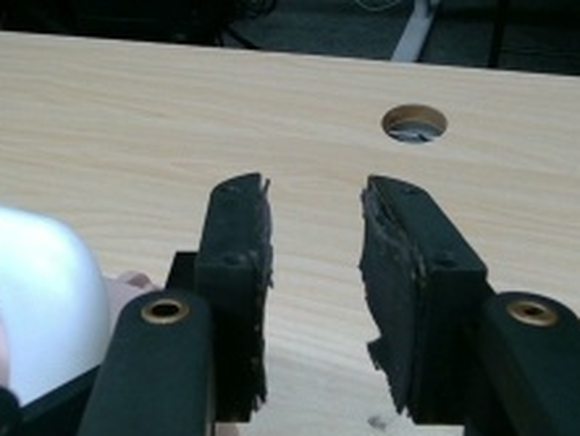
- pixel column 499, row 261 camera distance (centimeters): 35.0
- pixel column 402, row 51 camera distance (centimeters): 160.1
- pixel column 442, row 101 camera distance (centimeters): 46.3
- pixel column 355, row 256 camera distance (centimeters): 36.3
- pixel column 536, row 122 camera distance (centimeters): 43.3
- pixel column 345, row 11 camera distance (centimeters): 184.4
